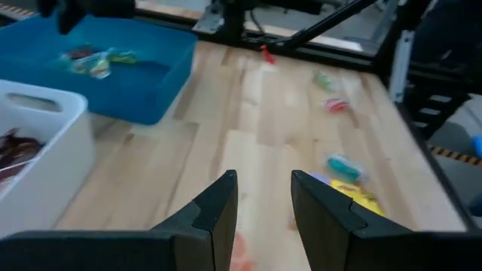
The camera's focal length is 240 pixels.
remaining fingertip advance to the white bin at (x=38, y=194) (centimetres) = 7.4
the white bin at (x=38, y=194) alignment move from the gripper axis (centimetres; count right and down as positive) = -18.0, 5.7
